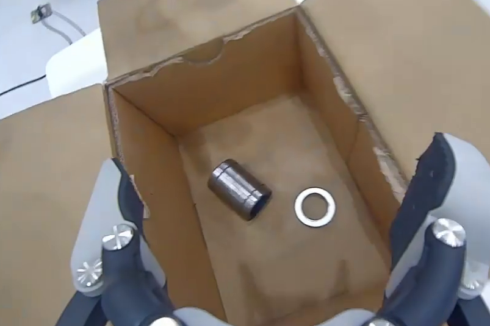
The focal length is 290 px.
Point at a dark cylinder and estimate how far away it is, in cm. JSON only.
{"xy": [238, 189], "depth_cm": 35.6}
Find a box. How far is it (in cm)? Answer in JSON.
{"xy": [148, 118], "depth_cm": 37.1}
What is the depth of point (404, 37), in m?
0.247
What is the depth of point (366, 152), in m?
0.282
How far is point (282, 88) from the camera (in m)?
0.418
